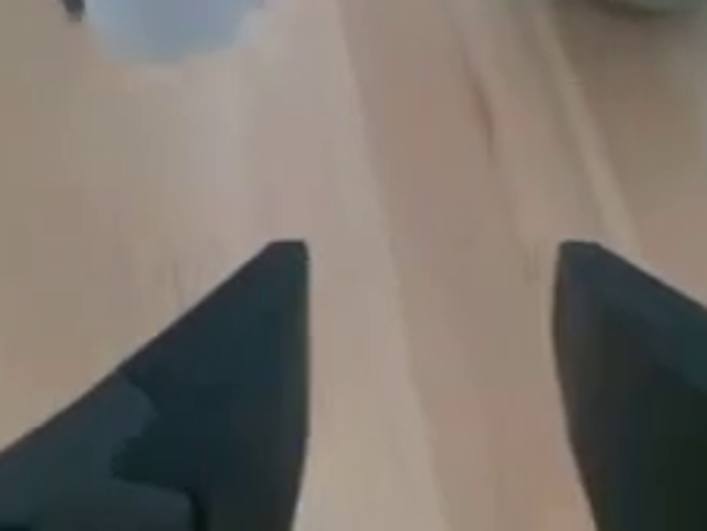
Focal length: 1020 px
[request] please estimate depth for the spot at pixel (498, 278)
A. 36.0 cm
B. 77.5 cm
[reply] A. 36.0 cm
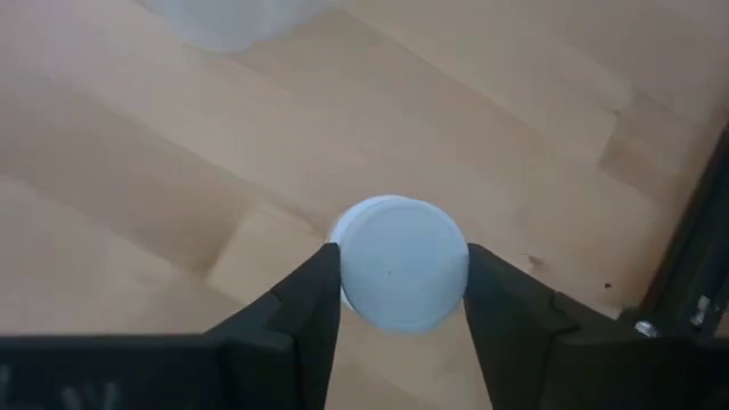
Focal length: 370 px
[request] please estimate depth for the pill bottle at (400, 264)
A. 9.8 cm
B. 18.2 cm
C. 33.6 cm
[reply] A. 9.8 cm
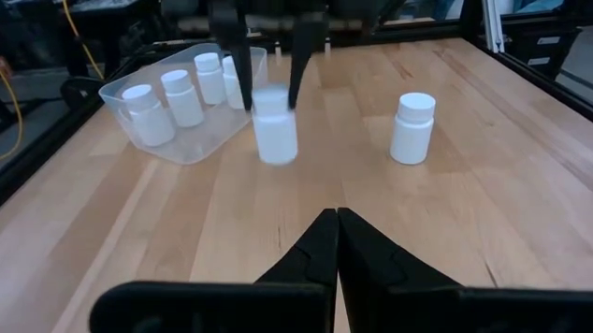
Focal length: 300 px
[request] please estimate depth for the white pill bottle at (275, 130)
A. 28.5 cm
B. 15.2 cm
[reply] A. 28.5 cm
